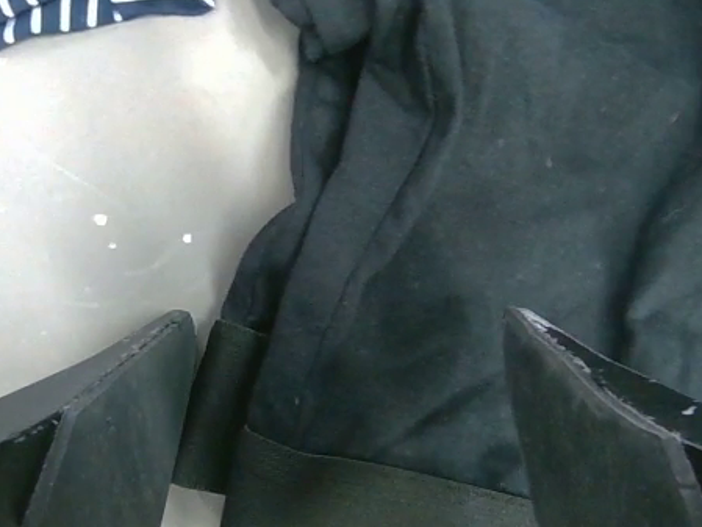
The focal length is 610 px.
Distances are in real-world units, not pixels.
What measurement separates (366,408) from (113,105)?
0.329 ft

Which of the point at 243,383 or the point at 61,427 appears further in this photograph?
the point at 243,383

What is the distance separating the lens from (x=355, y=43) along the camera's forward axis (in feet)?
0.513

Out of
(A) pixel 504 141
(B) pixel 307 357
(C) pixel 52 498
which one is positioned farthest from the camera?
(A) pixel 504 141

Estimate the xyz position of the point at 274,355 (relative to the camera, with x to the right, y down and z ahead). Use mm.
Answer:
(-18, 21, 142)

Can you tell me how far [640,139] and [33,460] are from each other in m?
0.178

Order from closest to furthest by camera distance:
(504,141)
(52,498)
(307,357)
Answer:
(52,498), (307,357), (504,141)

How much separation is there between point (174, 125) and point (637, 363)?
0.144 meters

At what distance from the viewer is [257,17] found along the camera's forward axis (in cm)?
16.7

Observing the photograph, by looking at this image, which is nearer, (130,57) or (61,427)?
(61,427)

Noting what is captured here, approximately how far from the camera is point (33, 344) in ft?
0.472

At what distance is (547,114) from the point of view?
0.172 m

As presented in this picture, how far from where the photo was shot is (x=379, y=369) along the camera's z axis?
15.4cm

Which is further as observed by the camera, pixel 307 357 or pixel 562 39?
pixel 562 39

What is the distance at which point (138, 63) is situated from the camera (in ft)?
0.514

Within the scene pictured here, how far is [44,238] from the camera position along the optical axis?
0.147m

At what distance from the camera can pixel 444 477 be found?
0.156 meters

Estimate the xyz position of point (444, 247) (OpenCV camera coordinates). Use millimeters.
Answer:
(25, -4, 162)

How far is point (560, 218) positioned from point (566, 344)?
6.7 cm

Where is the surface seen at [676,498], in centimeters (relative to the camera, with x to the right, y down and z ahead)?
(3.7, 2.7, 7.1)

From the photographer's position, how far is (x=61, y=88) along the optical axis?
0.494 feet

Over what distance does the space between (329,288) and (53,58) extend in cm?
9.1
